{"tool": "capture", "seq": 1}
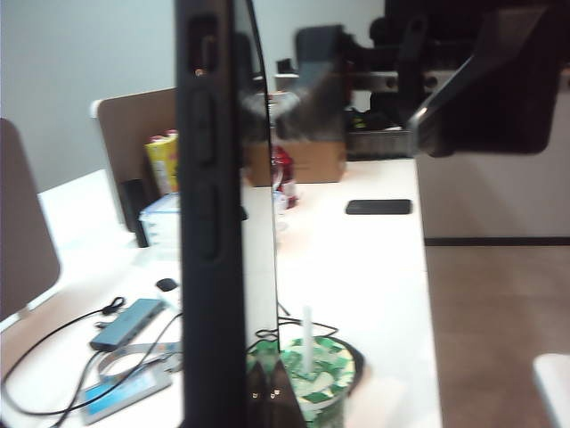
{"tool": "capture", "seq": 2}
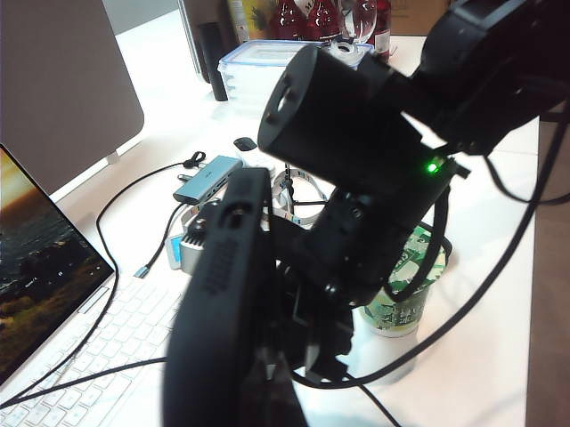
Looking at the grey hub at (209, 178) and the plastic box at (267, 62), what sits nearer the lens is the grey hub.
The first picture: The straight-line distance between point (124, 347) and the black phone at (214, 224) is 63.0 centimetres.
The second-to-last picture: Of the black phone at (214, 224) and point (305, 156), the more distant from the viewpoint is point (305, 156).
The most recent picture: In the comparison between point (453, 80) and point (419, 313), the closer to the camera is point (453, 80).
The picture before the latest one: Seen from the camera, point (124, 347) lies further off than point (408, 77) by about 40.2 centimetres.
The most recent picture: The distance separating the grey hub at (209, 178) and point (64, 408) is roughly 37.2 centimetres.
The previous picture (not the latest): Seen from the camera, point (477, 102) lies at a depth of 16.5 centimetres.
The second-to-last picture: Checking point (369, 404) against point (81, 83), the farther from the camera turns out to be point (81, 83).
